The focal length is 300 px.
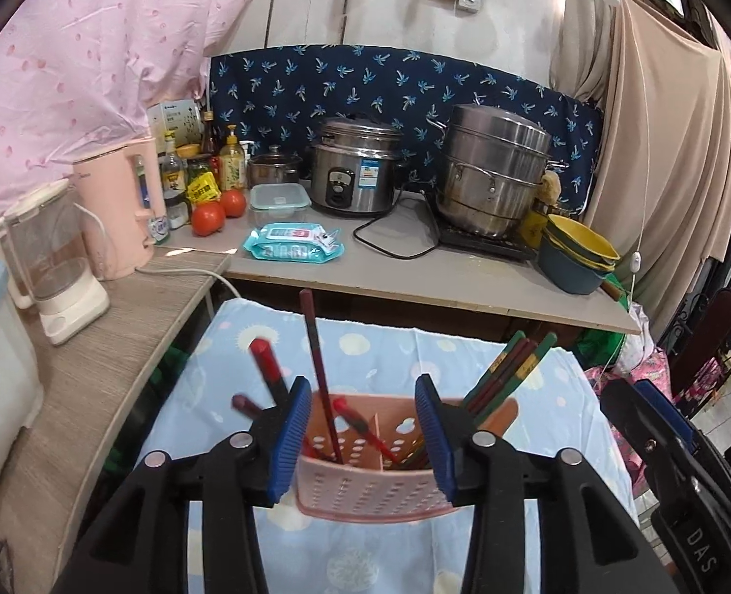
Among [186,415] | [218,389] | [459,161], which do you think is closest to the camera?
[186,415]

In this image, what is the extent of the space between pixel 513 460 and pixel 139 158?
61.2 cm

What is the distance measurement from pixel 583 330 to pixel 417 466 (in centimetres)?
85.0

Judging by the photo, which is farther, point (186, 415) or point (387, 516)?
point (186, 415)

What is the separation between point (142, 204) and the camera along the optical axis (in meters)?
0.428

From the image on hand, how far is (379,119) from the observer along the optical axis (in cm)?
89.0

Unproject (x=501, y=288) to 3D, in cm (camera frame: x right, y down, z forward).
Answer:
(30.4, -1.9, 62.7)

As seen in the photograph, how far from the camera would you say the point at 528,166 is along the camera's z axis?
0.602 m

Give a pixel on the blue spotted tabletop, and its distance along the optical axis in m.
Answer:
(573,426), 0.373 m

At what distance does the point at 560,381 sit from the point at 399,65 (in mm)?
980

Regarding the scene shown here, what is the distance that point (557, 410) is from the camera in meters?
0.398

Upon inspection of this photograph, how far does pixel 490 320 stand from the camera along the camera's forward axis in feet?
2.286

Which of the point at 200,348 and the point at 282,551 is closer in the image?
the point at 282,551

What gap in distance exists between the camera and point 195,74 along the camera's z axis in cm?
70.4

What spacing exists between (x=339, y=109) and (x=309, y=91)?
0.414 feet

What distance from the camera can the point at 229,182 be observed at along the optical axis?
0.821 metres

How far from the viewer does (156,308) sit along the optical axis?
39.6cm

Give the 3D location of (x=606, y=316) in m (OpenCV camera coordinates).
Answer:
(0.642, 0.048, 0.616)

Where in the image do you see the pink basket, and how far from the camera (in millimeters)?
[371, 494], 202 millimeters
